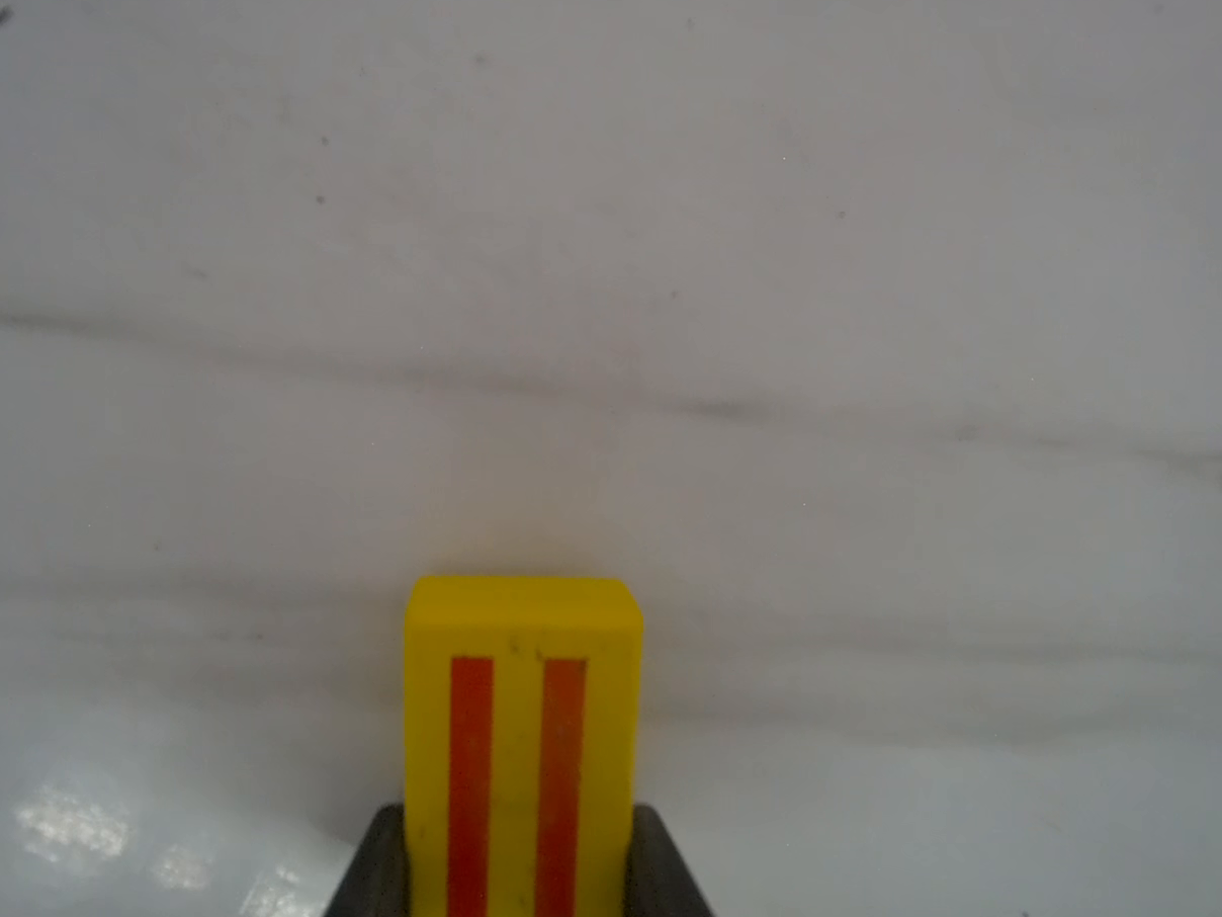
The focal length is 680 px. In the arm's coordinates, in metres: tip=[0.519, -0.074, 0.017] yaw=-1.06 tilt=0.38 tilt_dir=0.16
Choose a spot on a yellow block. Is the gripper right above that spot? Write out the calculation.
Yellow block: pixel (521, 715)
Going straight down, the gripper lands at: (518, 848)
Gap right in the image ≈ -0.002 m
Gap up in the image ≈ 0.025 m
Image right, in the arm's axes = (cos(yaw), sin(yaw)) = (cos(-1.06), sin(-1.06)) = (0.489, -0.872)
Image up, in the arm's axes = (-sin(yaw), cos(yaw)) = (0.872, 0.489)
Move = gap right * image right + gap up * image up = -0.002 * (0.489, -0.872) + 0.025 * (0.872, 0.489) = (0.021, 0.014) m
Target = tip + move = (0.519, -0.074) + (0.021, 0.014) = (0.540, -0.060) m
Distance to move = sqrt(0.021^2 + 0.014^2) = 0.025 m
Lined up (within 0.02 m)? 0.025 >= 0.02, so no
